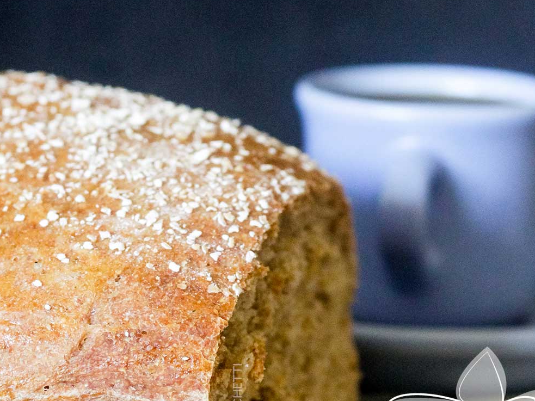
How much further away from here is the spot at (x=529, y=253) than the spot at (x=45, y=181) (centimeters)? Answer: 12.3 cm behind.
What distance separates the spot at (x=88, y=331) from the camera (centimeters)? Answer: Maybe 28.4 cm.
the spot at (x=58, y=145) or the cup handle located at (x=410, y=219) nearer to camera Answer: The spot at (x=58, y=145) is nearer.
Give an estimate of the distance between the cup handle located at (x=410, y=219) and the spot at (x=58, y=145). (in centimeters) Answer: It's about 12.3 cm.
